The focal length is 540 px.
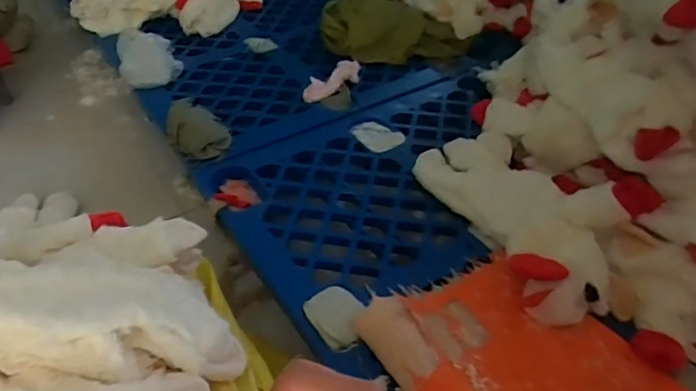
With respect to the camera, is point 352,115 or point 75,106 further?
point 75,106

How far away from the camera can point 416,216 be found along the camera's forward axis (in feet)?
4.198

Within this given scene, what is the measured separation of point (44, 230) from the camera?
3.120 feet

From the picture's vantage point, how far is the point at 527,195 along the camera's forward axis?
3.834ft

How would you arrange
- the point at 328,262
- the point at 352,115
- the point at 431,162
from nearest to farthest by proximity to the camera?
the point at 328,262
the point at 431,162
the point at 352,115

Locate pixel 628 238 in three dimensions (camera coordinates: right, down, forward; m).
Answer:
(0.557, 0.086, 1.075)

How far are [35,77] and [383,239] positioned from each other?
1616 mm

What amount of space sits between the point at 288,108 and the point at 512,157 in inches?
26.90

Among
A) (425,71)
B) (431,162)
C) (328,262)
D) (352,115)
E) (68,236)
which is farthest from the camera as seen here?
(425,71)

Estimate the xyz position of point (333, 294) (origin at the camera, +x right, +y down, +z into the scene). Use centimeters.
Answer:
(-2.8, 19.1, 104.3)

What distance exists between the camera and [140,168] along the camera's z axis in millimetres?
1627

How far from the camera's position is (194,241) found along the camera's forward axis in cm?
92.0

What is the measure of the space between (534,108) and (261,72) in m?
0.895

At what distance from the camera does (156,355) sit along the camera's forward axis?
762mm

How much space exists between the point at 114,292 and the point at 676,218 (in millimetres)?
987

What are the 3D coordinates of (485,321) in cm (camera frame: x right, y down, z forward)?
(25.8, 23.7, 102.0)

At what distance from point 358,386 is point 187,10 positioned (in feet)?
6.742

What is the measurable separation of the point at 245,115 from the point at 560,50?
2.950ft

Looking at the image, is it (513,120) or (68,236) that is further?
(513,120)

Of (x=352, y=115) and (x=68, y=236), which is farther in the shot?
(x=352, y=115)

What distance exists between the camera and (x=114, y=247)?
92.5 cm

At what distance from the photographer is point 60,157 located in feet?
5.556

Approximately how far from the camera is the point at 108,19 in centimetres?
209.4
